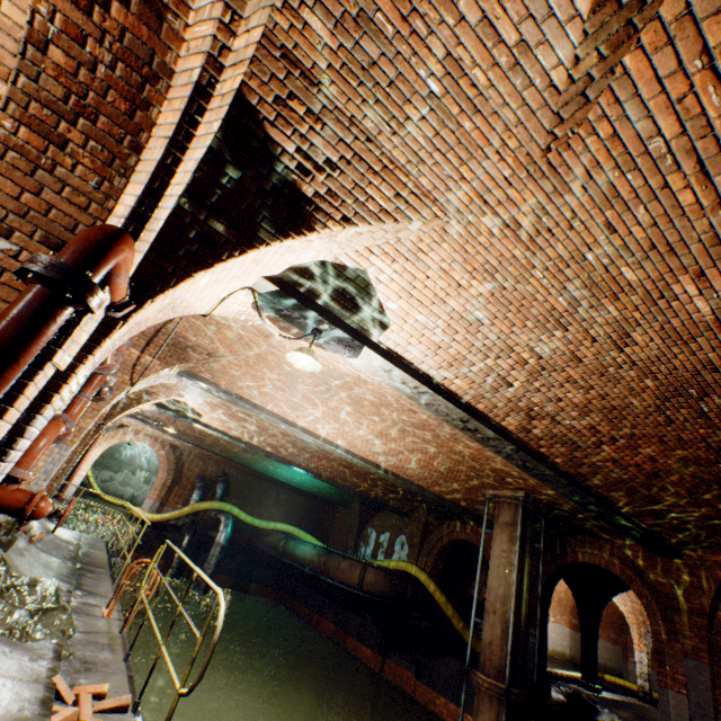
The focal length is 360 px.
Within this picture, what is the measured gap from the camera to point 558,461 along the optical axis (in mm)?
6484

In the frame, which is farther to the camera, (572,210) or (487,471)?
(487,471)

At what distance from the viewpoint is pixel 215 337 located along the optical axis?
22.6 feet

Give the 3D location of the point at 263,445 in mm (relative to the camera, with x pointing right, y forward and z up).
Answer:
(-3628, 13422, -3167)

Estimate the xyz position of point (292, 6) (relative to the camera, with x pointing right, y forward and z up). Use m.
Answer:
(-0.43, 2.29, 2.25)

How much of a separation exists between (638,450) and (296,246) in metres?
6.10

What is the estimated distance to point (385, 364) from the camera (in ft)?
16.1

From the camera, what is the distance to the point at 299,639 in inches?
667

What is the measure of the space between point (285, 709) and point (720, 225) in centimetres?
2103

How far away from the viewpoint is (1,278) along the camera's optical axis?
2.21m

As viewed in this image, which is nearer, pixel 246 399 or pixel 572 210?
pixel 572 210

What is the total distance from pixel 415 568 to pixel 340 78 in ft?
53.6

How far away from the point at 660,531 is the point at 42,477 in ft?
41.7

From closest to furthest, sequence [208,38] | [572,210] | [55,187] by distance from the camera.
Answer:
[208,38] → [55,187] → [572,210]

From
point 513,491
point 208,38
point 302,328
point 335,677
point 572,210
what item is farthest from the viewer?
point 335,677

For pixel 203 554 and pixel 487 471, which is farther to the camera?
pixel 203 554

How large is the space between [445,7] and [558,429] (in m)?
5.49

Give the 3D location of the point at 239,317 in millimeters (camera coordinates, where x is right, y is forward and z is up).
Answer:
(-1768, 5262, 633)

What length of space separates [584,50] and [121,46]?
2.52 m

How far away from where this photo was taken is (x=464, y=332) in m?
4.41

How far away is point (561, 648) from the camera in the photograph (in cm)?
2105

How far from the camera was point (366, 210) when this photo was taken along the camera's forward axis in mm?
3270

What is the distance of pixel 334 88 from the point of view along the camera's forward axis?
2619mm
